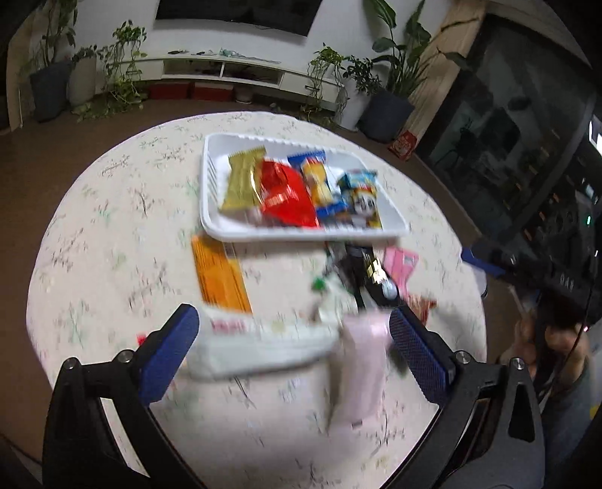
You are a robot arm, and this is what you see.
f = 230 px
1. Point column 188, row 85 and point column 125, row 104: which one is nearer to the camera?
Point column 125, row 104
2. What's the straight distance from point column 363, row 134 over to point column 188, row 85?
171.3 centimetres
3. Tell me the distance between the camera and point column 363, row 134.
211.6 centimetres
4. Which one is deeper in the image, point column 259, row 304 or point column 246, row 76?
Point column 246, row 76
5. Point column 238, row 401 and point column 198, row 186: which of them is farther from the lens?
Point column 198, row 186
6. Estimate how far point column 238, row 401 lies from point column 125, row 104 in the physical scene.
191.5 centimetres
7. How far would I have to move to get from point column 198, row 186 to point column 259, row 304 in a straight line?
17.0 centimetres
